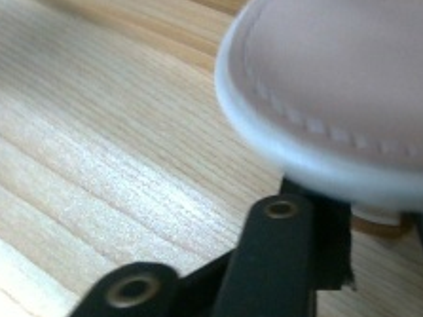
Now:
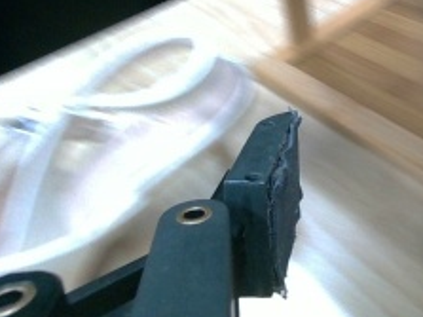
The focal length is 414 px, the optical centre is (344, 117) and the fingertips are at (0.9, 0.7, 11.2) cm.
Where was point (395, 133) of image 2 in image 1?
out of view
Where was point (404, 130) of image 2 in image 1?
out of view
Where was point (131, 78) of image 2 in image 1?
out of view
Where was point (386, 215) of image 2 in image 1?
[118, 110]
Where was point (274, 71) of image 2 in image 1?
out of view
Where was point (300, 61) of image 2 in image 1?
out of view
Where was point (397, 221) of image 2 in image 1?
[135, 115]
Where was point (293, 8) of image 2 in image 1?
out of view
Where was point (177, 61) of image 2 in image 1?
out of view
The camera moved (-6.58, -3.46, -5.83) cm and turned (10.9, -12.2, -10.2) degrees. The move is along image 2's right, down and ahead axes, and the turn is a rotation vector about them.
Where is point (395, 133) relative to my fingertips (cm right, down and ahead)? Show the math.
Same point in image 1: out of view, so can't triangulate
Estimated depth ≈ 23.4 cm
Right of the camera = (x - centre x) * depth / focal length = (395 - 344) * 23.4 / 414 = 2.9 cm
Down from the camera = (y - centre y) * depth / focal length = (133 - 117) * 23.4 / 414 = 0.9 cm
From the fingertips = (right, down, depth) - fingertips = (2.9, 0.9, 23.4) - (0.9, 0.7, 11.2) = (2.0, 0.2, 12.2) cm
Between the fingers? no
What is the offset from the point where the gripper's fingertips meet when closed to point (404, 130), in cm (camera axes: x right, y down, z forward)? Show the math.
Same point in image 1: out of view, so can't triangulate
Estimated depth ≈ 23.6 cm
Right of the camera = (x - centre x) * depth / focal length = (404 - 344) * 23.6 / 414 = 3.4 cm
Down from the camera = (y - centre y) * depth / focal length = (130 - 117) * 23.6 / 414 = 0.7 cm
From the fingertips = (right, down, depth) - fingertips = (3.4, 0.7, 23.6) - (0.9, 0.7, 11.2) = (2.5, 0.0, 12.4) cm
Between the fingers? no
